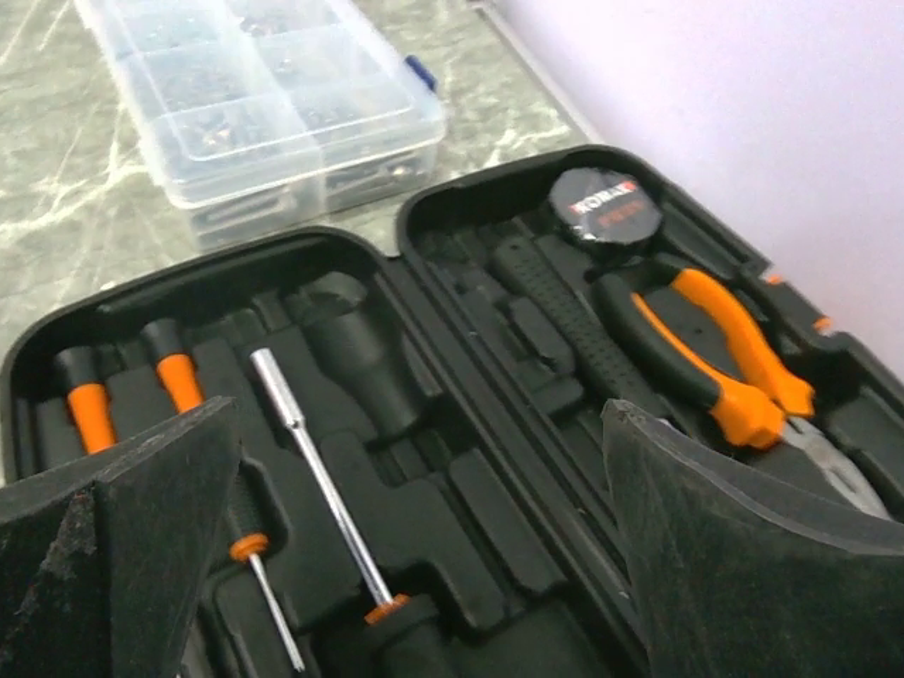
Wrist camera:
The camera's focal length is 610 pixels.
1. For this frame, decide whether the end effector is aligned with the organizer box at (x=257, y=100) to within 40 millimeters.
no
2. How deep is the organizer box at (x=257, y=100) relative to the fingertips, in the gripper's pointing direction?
Still 187 millimeters.
